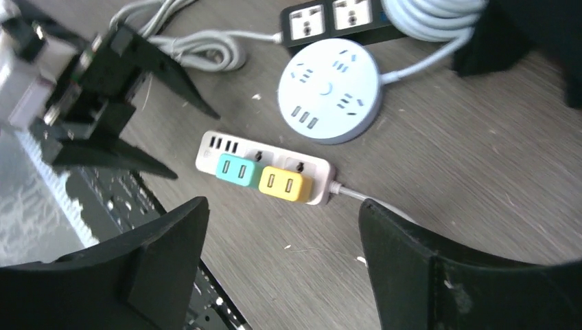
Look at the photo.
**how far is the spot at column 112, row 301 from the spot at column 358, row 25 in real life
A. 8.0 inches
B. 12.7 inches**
B. 12.7 inches

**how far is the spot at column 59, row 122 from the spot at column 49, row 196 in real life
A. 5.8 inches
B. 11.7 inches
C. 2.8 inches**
B. 11.7 inches

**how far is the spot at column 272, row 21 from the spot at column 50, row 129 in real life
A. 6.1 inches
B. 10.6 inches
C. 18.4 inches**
B. 10.6 inches

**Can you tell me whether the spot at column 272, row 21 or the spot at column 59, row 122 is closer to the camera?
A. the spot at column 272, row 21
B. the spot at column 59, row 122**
B. the spot at column 59, row 122

